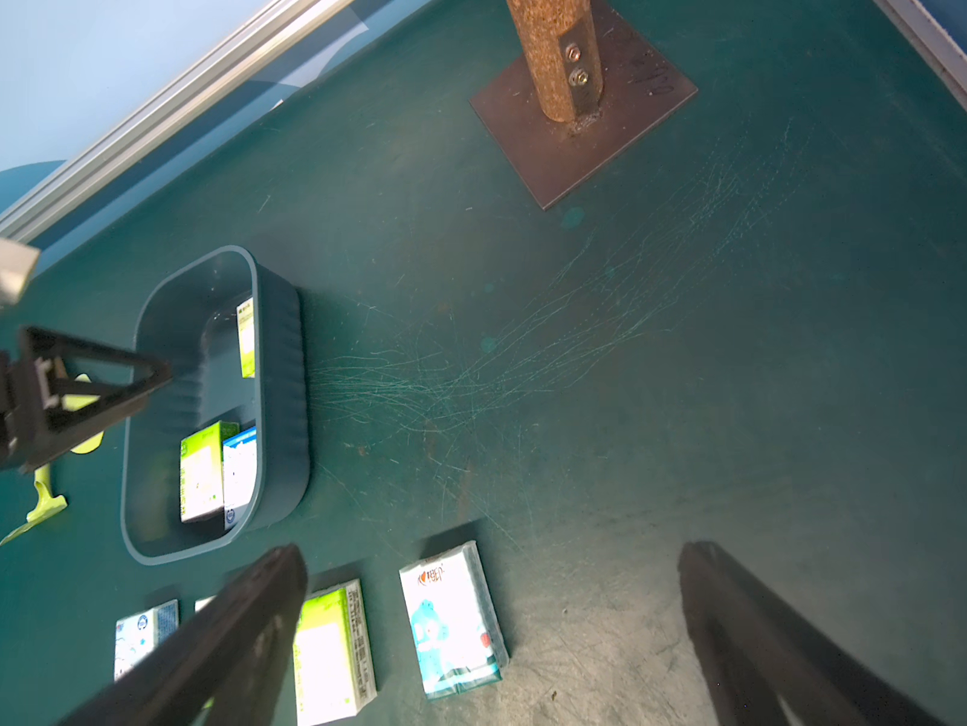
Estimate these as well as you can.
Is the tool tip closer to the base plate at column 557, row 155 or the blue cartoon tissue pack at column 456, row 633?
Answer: The blue cartoon tissue pack.
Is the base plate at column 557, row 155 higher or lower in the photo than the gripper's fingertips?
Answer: Higher.
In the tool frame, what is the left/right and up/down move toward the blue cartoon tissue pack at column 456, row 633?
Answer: Left 1.8 cm; down 18.9 cm.
